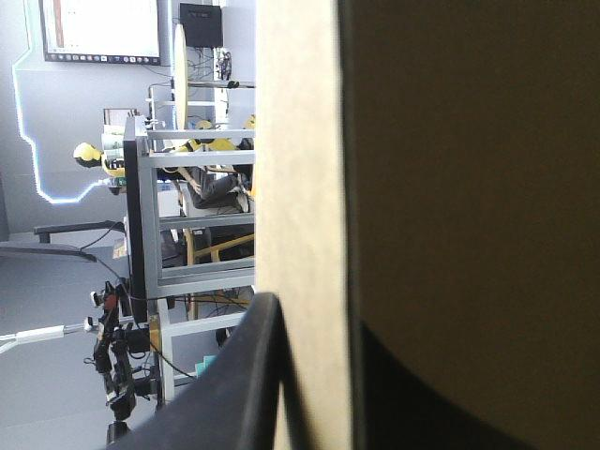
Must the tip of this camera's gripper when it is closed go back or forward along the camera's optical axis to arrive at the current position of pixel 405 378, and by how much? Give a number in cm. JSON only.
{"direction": "back", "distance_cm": 4.3}

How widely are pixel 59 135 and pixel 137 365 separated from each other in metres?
3.355

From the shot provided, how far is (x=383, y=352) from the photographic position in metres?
0.085

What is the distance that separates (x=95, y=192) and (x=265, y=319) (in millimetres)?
5348

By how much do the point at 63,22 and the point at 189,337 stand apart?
394.1cm

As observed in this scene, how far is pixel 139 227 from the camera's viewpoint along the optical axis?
2013 mm

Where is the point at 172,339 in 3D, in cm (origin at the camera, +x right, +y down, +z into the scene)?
(-59.3, 66.4, 223.6)

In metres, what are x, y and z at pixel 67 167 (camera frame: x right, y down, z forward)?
(-2.392, -0.362, 4.892)

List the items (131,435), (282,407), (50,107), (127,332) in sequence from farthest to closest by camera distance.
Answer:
1. (50,107)
2. (127,332)
3. (282,407)
4. (131,435)

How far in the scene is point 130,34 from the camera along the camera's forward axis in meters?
4.970

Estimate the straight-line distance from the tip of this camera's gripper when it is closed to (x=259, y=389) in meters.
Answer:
0.046

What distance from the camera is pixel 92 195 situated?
498.8 cm

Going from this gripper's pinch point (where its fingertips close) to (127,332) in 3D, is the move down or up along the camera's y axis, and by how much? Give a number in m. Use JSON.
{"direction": "down", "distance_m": 0.596}

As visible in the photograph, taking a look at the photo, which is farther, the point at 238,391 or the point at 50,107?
the point at 50,107

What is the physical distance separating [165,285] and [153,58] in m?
3.673

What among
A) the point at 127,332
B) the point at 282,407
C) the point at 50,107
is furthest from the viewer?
the point at 50,107

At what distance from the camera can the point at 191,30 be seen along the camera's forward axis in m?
4.737

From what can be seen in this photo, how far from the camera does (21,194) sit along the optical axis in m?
4.764

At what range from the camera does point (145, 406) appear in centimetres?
239.9

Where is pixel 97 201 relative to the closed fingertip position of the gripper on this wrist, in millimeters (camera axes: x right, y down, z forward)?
(-2135, -39, 4893)

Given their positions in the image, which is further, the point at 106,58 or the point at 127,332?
the point at 106,58

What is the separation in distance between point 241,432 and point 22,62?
5539 mm

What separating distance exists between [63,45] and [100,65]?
38.6cm

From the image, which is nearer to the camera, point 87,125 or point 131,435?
point 131,435

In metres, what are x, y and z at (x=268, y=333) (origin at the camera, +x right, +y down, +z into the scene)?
(-0.006, 0.026, 0.093)

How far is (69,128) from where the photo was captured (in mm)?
4872

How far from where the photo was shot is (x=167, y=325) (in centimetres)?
212.3
